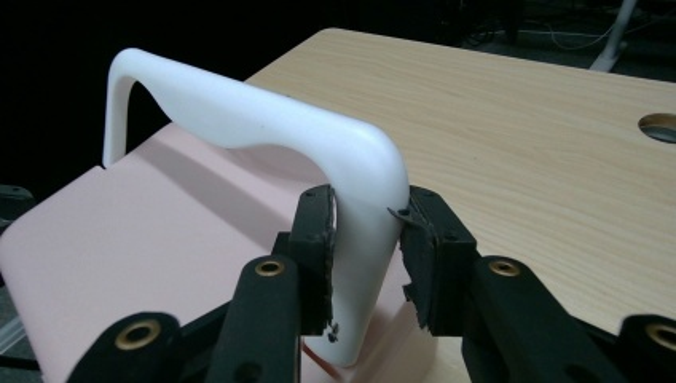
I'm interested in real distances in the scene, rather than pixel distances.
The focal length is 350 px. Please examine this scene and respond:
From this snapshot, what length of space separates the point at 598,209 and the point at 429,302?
30.4 cm

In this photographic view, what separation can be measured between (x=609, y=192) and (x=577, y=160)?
45mm

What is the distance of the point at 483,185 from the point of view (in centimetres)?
34.2

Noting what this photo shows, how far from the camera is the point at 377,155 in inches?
3.61

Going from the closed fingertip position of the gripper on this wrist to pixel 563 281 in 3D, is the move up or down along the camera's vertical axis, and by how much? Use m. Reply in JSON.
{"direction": "down", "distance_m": 0.063}

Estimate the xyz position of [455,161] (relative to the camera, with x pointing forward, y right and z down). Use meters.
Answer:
(0.370, 0.126, -0.031)

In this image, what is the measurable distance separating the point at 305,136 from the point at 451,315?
6.4cm

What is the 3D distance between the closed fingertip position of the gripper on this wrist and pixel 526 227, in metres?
0.248

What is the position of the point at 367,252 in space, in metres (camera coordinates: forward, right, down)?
(0.099, 0.009, 0.018)

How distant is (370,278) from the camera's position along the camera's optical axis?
0.342 feet

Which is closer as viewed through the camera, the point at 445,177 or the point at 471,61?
the point at 445,177

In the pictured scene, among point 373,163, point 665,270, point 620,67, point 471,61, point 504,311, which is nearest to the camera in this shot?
point 504,311

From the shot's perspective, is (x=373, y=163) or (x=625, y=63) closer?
(x=373, y=163)

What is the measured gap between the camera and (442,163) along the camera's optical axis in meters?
0.372

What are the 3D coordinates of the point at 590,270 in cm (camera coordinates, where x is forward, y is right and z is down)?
(26.6, 19.6, 6.2)

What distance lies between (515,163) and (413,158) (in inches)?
4.06

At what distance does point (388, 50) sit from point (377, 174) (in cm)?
53.1

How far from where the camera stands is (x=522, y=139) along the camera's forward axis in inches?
14.72

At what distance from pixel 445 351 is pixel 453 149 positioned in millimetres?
218

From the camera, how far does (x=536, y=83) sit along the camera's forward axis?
434mm

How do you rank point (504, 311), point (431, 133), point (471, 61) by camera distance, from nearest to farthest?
point (504, 311)
point (431, 133)
point (471, 61)

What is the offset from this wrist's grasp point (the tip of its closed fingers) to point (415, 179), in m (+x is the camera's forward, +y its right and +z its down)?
(0.253, 0.073, -0.019)

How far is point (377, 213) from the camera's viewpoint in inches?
3.71

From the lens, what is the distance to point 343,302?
0.110m

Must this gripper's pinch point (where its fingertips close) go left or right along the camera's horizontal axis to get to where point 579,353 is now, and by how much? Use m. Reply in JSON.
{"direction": "right", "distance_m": 0.025}

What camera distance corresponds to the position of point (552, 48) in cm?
157.8

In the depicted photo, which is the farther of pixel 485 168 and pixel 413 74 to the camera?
pixel 413 74
